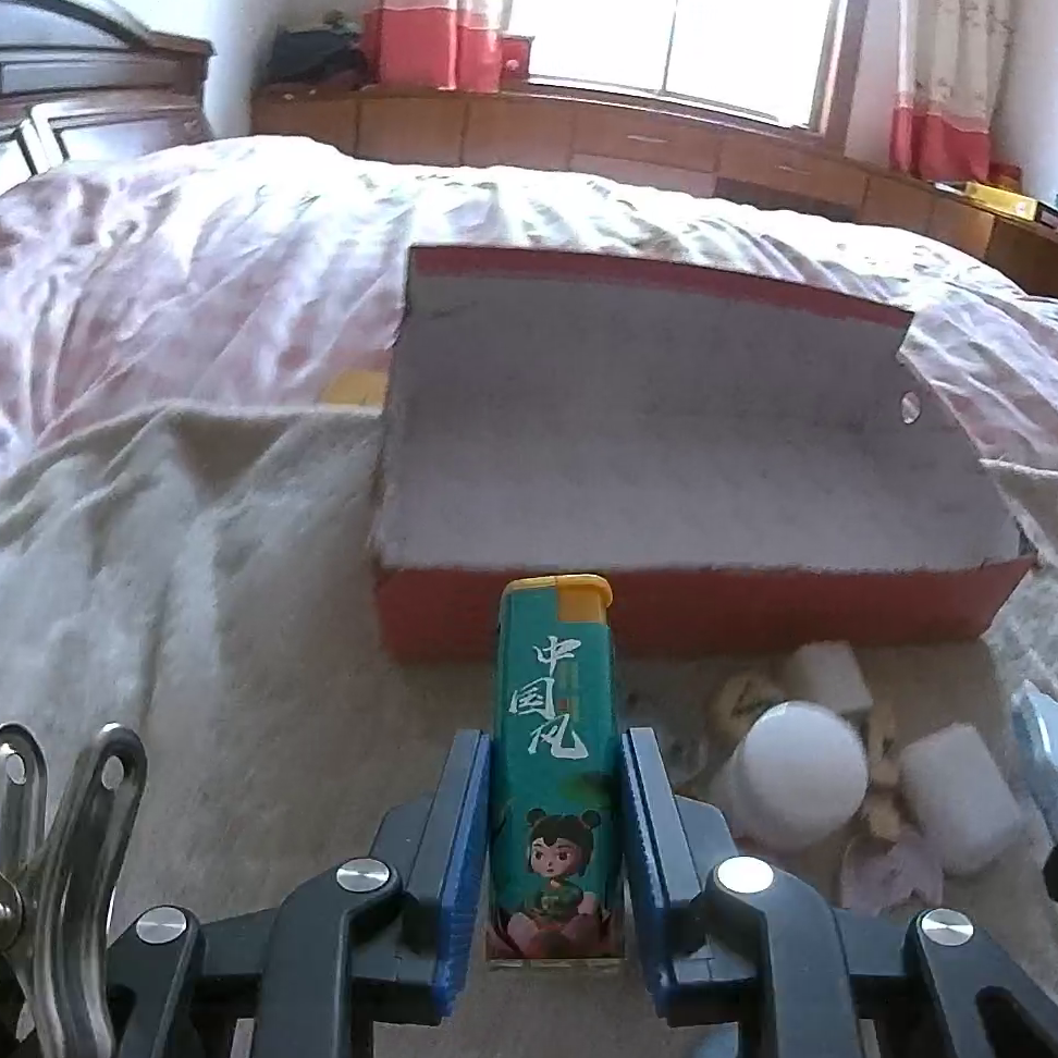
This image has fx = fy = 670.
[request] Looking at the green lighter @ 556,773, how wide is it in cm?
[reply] Best guess: 2.2 centimeters.
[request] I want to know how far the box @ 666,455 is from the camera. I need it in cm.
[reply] It's roughly 33.6 centimeters from the lens.
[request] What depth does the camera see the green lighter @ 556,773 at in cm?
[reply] 11.2 centimeters or so.
